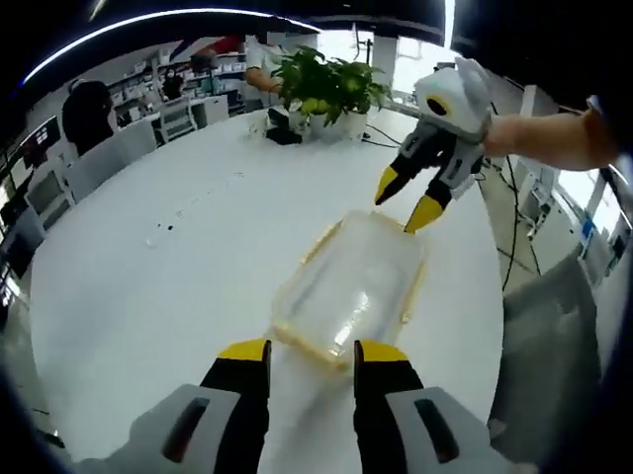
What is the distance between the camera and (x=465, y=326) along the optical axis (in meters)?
0.223

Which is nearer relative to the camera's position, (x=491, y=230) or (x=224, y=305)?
(x=224, y=305)

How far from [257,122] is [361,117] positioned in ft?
1.108

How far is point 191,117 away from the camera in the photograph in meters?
2.261

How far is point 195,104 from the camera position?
2.197m

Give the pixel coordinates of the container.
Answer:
[352,291]

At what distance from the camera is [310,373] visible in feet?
0.611

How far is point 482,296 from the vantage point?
0.257 meters

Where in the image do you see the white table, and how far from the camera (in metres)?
[168,286], 0.238 metres

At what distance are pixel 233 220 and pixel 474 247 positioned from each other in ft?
1.531

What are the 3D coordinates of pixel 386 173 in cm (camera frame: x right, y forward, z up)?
(8.8, 23.5, 8.7)

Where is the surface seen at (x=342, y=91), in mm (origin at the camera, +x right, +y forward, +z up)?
(85, 496, 454)

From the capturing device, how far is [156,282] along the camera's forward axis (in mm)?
239

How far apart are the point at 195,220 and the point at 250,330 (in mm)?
232

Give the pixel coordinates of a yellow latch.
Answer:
(312, 346)

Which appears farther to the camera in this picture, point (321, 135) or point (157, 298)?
point (321, 135)

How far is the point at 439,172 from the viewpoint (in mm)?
186

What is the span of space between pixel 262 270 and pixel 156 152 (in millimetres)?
767

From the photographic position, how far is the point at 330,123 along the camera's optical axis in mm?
578

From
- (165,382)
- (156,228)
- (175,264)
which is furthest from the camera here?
(156,228)
